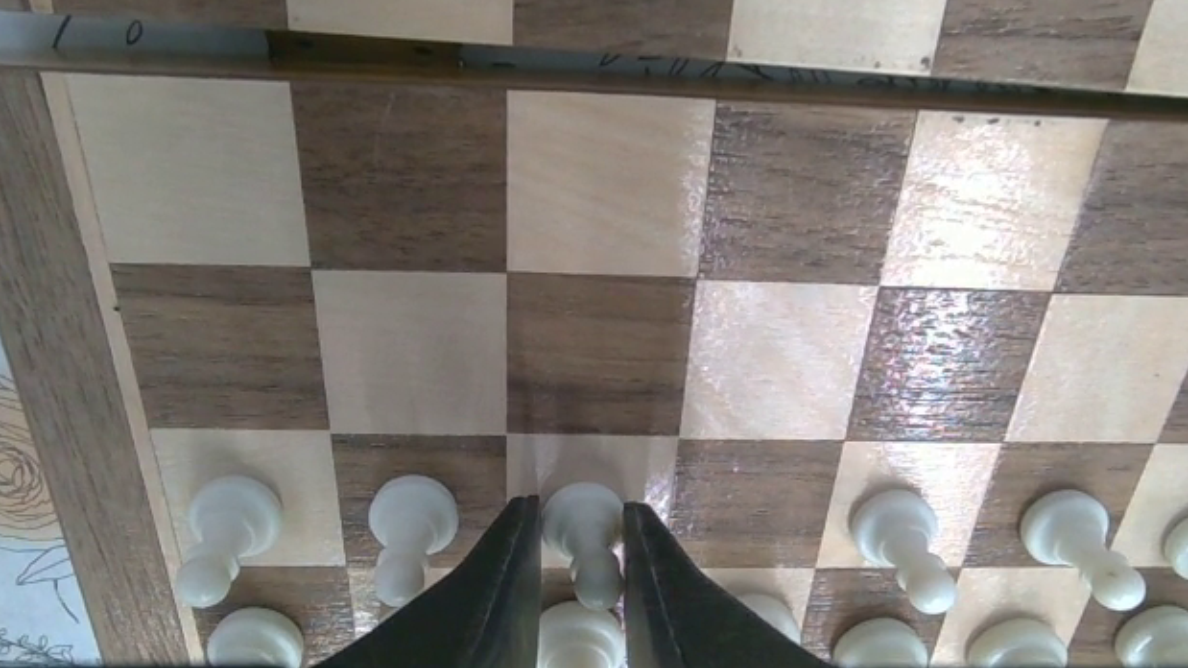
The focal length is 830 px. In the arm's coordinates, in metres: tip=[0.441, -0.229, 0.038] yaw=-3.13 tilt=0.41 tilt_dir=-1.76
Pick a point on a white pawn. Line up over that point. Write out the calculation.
White pawn: pixel (586, 553)
Going straight down, the gripper lands at: (585, 514)
Gap right in the picture ≈ 0.000 m
Gap up in the picture ≈ -0.006 m
Picture right, in the arm's axes = (cos(yaw), sin(yaw)) = (cos(-3.13), sin(-3.13)) = (-1.000, -0.012)
Picture up, in the arm's axes = (-sin(yaw), cos(yaw)) = (0.012, -1.000)
Move = gap right × picture right + gap up × picture up = 0.000 × (-1.000, -0.012) + (-0.006) × (0.012, -1.000) = (0.000, 0.006) m
Target = tip + move = (0.441, -0.229) + (0.000, 0.006) = (0.441, -0.223) m
Distance to move = √(0.000² + 0.006²) = 0.006 m
Lined up before the move (within 0.02 m)? 0.006 < 0.02, so yes
